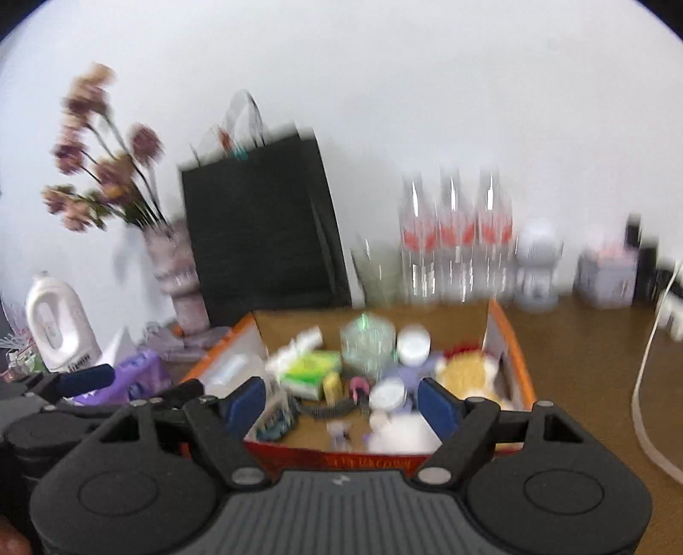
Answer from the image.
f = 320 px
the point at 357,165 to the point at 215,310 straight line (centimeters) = 37.1
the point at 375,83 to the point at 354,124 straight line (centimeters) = 8.7
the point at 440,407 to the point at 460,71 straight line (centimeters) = 53.8
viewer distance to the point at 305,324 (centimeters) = 43.3
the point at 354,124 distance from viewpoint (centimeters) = 48.2
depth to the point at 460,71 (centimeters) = 39.4
